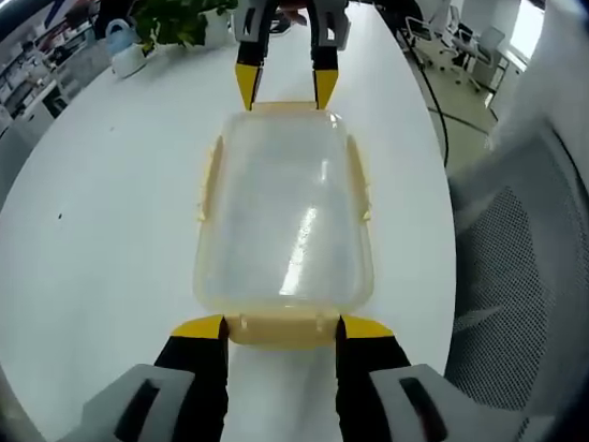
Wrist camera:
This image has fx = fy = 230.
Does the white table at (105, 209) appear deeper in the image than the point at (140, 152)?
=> nope
